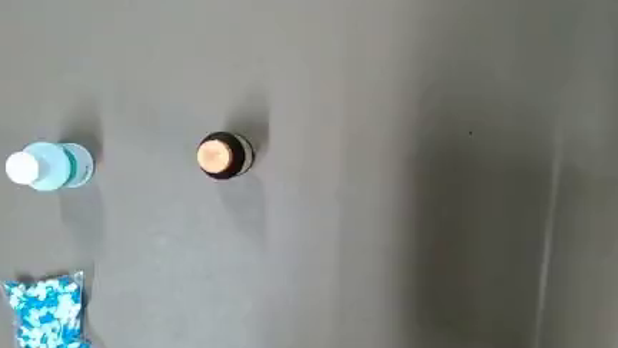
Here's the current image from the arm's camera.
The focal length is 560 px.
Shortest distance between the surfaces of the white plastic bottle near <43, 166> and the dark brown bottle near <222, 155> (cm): 13.6cm
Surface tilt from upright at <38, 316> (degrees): 83 degrees
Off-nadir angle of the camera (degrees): 3 degrees
